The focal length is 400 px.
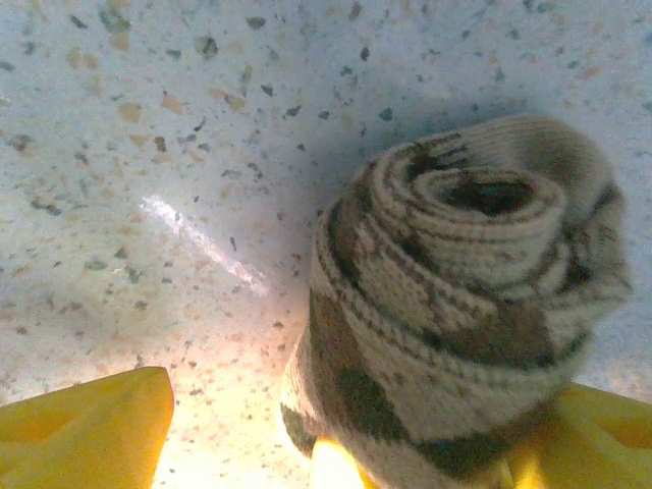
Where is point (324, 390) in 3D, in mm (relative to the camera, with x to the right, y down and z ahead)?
(0, 31, 83)

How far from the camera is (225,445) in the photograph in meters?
0.139

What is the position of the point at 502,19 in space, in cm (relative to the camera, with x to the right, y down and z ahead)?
(3.4, -4.3, 7.5)

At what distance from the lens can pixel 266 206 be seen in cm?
8.7

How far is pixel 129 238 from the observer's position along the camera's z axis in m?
0.084

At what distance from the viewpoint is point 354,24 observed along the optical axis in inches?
2.74

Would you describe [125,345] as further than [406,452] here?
Yes

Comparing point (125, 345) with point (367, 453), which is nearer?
point (367, 453)

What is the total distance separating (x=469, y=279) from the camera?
2.48 inches

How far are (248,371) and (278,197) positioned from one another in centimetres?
5.9

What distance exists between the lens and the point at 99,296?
0.090m

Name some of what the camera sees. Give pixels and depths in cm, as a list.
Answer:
- beige-brown sock [458, 307]: 6.1 cm

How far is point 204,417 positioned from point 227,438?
16 mm

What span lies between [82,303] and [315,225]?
0.056m

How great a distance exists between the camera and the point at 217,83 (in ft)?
0.229

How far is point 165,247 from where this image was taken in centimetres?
8.7

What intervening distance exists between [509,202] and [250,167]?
0.051 meters
